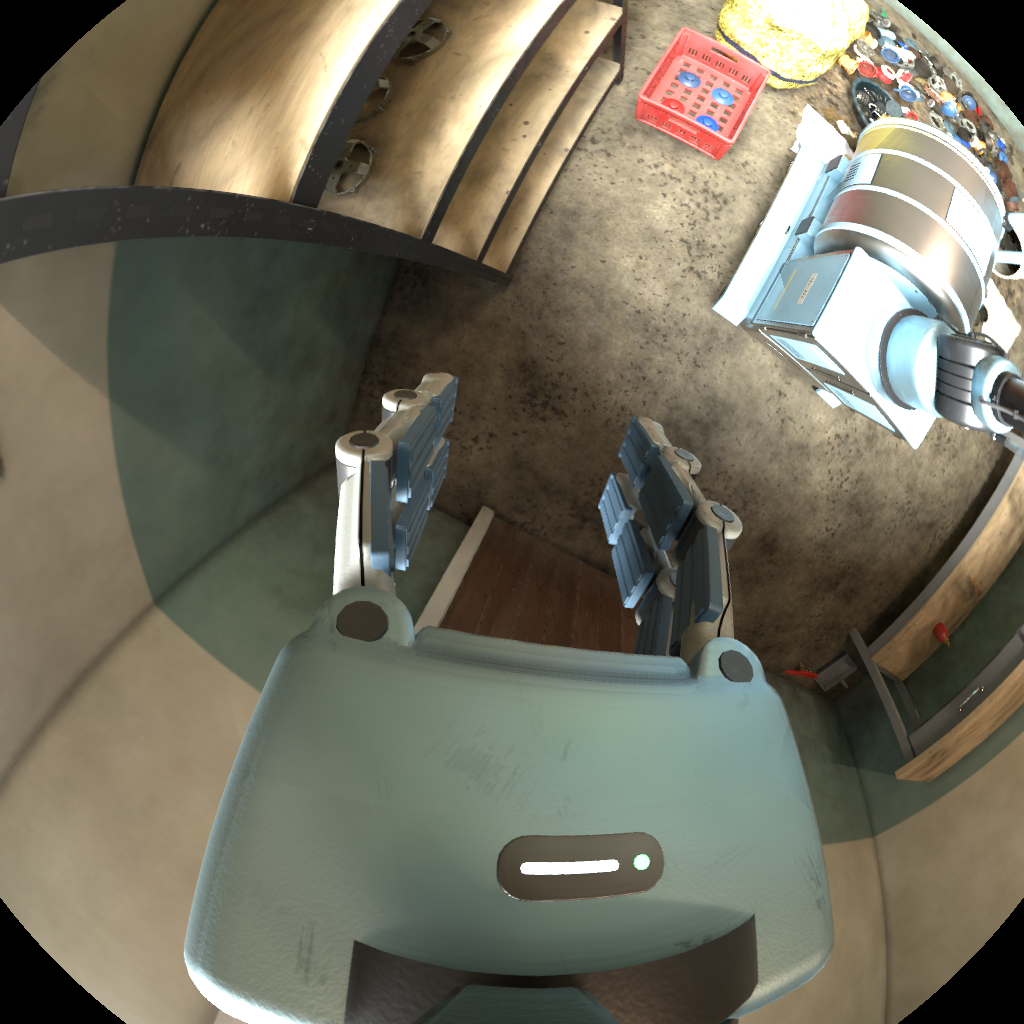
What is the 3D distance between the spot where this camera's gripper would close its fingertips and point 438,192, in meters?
0.57

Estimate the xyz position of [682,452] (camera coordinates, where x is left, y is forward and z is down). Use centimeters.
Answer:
(-6.0, 12.6, -2.1)

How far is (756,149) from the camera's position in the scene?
66.2cm

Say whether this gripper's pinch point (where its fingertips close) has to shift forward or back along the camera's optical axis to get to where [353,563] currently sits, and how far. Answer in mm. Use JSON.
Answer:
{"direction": "back", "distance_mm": 83}

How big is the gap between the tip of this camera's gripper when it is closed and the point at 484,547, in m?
1.21

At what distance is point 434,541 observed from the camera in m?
1.41

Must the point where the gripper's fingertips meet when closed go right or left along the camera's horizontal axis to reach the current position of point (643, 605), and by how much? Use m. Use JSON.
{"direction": "right", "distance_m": 0.035}

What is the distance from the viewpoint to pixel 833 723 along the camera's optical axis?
1.50 m

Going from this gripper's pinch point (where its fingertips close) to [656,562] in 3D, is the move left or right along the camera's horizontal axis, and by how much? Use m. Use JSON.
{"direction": "right", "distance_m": 0.041}

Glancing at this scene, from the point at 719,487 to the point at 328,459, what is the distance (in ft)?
4.98

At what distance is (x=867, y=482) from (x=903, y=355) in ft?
3.53

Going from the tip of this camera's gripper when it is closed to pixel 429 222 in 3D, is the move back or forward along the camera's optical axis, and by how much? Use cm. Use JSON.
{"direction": "forward", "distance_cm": 32.2}

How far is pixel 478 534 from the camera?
135.9 centimetres

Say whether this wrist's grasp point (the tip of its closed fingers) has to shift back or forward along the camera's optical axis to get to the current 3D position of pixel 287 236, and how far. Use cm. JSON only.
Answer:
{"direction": "forward", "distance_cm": 10.6}

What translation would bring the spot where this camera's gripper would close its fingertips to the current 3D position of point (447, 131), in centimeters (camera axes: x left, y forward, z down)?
(10.8, 23.5, -56.8)

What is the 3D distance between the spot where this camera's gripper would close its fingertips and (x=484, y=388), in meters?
1.22

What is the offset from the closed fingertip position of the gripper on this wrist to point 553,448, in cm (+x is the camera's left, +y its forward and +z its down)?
(-13.7, 119.5, -20.5)

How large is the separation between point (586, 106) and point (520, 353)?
87.8cm

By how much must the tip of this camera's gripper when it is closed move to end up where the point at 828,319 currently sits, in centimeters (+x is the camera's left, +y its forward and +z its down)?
(-55.8, 31.8, -32.7)

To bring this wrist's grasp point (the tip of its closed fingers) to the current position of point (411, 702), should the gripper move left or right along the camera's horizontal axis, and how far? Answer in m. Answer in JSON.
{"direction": "left", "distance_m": 0.021}
